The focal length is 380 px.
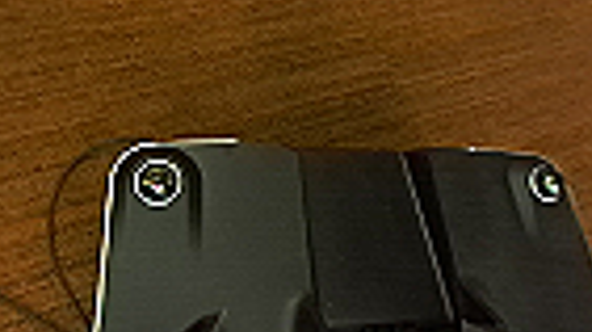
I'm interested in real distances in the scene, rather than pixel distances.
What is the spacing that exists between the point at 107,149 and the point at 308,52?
0.467 meters

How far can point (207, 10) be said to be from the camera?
2.666 feet

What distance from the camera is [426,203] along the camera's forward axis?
53.6cm

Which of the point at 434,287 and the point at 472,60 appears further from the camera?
the point at 472,60

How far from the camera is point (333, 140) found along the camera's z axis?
81.5cm

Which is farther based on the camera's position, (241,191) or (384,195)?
(384,195)

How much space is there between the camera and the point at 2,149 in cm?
66.0

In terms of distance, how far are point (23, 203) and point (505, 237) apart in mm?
772

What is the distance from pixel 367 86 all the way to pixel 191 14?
1.359 feet

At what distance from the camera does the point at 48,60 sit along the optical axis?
71.3cm

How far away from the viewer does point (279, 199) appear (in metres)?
0.459

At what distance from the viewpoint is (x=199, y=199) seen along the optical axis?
43.4 centimetres

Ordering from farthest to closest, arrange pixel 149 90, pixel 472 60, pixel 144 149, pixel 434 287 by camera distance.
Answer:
pixel 472 60
pixel 149 90
pixel 434 287
pixel 144 149

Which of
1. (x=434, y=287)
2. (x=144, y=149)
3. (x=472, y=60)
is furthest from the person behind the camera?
(x=472, y=60)

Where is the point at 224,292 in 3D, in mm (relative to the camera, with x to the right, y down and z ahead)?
(-77, 136, 407)

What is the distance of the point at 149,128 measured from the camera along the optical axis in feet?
2.410

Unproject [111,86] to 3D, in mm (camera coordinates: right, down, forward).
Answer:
(-362, -156, 733)

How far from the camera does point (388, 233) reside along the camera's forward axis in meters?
0.517

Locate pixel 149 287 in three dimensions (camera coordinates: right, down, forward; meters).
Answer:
(-0.154, 0.128, 0.393)

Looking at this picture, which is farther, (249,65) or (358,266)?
(249,65)

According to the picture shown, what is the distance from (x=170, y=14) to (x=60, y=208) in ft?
1.446

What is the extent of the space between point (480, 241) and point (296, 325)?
0.274 metres

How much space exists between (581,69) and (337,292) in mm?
971
